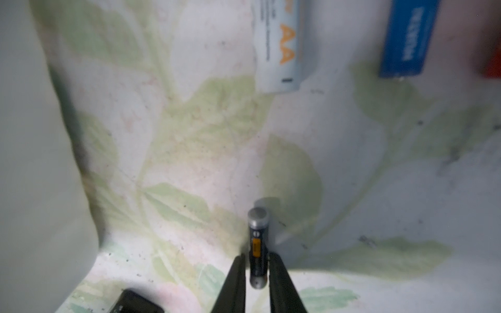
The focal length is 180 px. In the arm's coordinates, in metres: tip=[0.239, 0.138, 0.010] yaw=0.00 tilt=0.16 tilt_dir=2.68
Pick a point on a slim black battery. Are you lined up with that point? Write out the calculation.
Slim black battery: pixel (258, 244)
Spot straight below the gripper: (253, 261)
Offset right in the image ~ 0.003 m
Offset up in the image ~ 0.020 m
Image right, in the arm's axes = (cos(yaw), sin(yaw)) = (cos(0.00), sin(0.00)) = (1.000, 0.000)
Image up, in the arm's axes = (-sin(yaw), cos(yaw)) = (0.000, 1.000)
Move = offset right * image right + offset up * image up = 0.003 * (1.000, 0.000) + 0.020 * (0.000, 1.000) = (0.003, 0.020) m
Goal = tip + move = (0.239, 0.138) + (0.003, 0.020) = (0.242, 0.158) m
Length of the move = sqrt(0.003**2 + 0.020**2) = 0.02022 m
Lined up (within 0.02 m)? 0.02022 >= 0.02, so no
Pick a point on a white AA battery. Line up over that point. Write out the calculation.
White AA battery: pixel (278, 54)
Spot straight below the gripper: (253, 261)
Offset right in the image ~ 0.008 m
Offset up in the image ~ 0.090 m
Image right, in the arm's axes = (cos(yaw), sin(yaw)) = (cos(0.00), sin(0.00)) = (1.000, 0.000)
Image up, in the arm's axes = (-sin(yaw), cos(yaw)) = (0.000, 1.000)
Move = offset right * image right + offset up * image up = 0.008 * (1.000, 0.000) + 0.090 * (0.000, 1.000) = (0.008, 0.090) m
Goal = tip + move = (0.239, 0.138) + (0.008, 0.090) = (0.247, 0.228) m
Length of the move = sqrt(0.008**2 + 0.090**2) = 0.090 m
Lined up before moving (within 0.02 m)? 0.090 >= 0.02, so no
